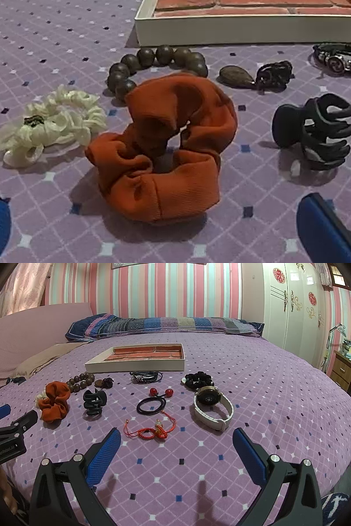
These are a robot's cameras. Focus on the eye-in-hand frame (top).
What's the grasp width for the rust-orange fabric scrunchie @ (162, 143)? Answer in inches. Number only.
2.5
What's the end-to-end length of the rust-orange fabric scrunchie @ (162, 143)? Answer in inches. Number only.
3.7
